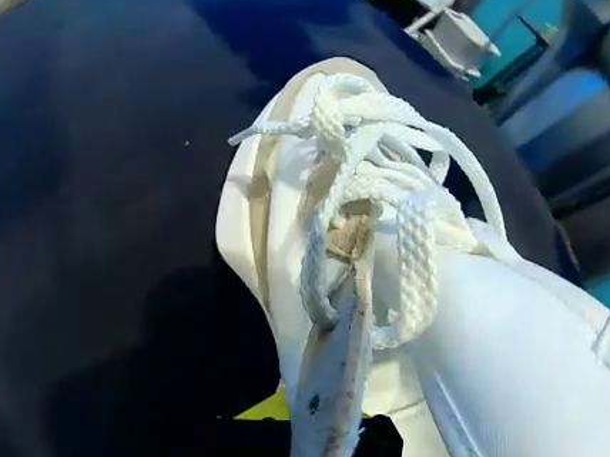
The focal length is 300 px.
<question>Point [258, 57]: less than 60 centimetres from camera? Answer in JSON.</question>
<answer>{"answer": true}</answer>
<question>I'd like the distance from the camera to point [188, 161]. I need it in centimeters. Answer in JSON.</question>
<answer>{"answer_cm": 21.9}</answer>
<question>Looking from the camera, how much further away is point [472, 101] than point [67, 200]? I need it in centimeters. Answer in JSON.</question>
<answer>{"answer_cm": 19.1}</answer>
